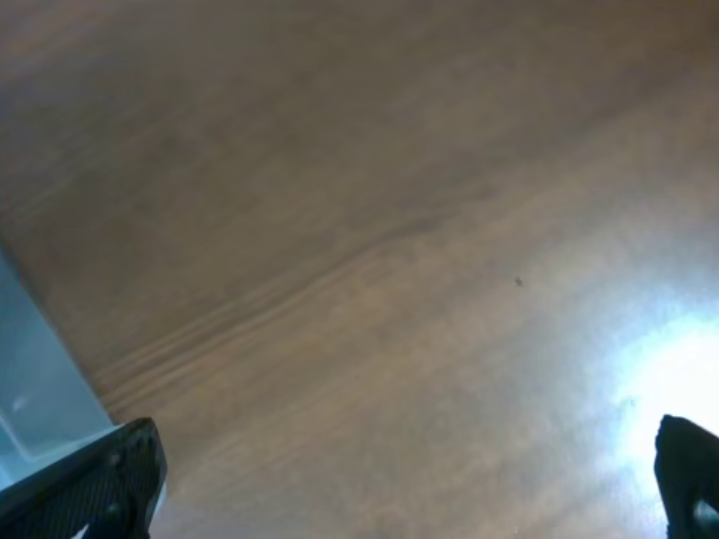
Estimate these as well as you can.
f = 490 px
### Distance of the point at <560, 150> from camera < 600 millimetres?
yes

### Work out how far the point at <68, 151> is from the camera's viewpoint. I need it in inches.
16 inches.

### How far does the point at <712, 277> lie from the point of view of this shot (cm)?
The camera is 35 centimetres from the point at <712, 277>.

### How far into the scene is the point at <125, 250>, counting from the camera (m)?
Somewhere near 0.40 metres.

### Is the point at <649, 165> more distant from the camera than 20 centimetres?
yes

